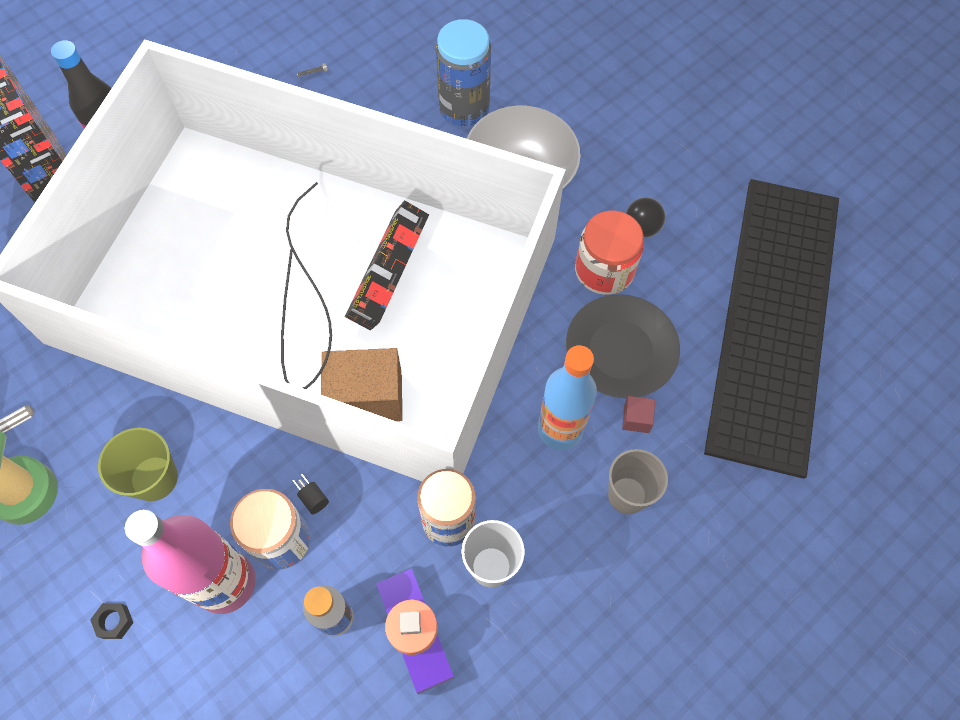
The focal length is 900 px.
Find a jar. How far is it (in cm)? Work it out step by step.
Location: (609, 252)
Opposite edges: (595, 292), (622, 212)
Size in the image = √((622 − 595)² + (292 − 212)²) = 84 px
Actual size ≈ 11.4 cm
Depth = focal length × actual size / size in the image = 900 × 11.4 / 84 = 122.1 cm
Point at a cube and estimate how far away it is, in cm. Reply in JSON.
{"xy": [410, 623], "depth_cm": 100.4}
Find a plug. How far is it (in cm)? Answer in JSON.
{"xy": [311, 496], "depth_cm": 110.9}
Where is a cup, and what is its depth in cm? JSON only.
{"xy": [636, 481], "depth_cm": 115.0}
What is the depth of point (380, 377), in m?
1.12
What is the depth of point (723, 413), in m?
1.17
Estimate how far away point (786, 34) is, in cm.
145.2
